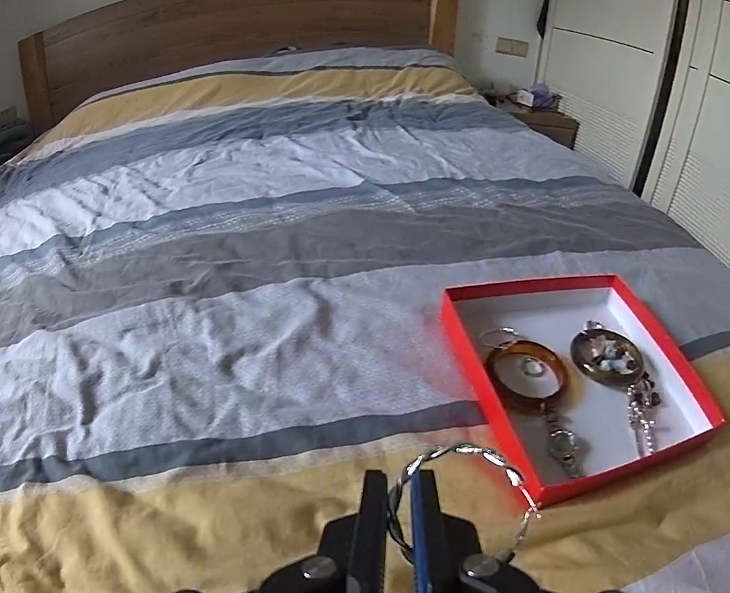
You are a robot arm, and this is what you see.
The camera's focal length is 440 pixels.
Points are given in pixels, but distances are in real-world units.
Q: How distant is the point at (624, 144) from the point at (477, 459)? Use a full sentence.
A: The estimated distance from the point at (624, 144) to the point at (477, 459) is 1.65m.
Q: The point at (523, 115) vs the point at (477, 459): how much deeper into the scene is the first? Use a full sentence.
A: Taking the point at (477, 459) as the reference, the point at (523, 115) is farther away by 1.34m.
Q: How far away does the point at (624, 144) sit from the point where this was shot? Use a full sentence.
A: From where the picture was taken, the point at (624, 144) is about 1.43m away.
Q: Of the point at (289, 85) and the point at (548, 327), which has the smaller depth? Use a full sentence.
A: Between the point at (289, 85) and the point at (548, 327), the lens is nearest to the point at (548, 327).
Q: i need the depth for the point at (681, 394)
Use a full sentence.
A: In camera coordinates, the point at (681, 394) has a depth of 0.32m.
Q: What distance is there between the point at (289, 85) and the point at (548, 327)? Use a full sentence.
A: A straight line from the point at (289, 85) to the point at (548, 327) would be 1.21m long.
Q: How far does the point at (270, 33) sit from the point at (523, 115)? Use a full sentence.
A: The Euclidean distance from the point at (523, 115) to the point at (270, 33) measures 1.08m.
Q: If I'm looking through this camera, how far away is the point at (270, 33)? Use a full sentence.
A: The estimated depth of the point at (270, 33) from the camera is 1.49m.
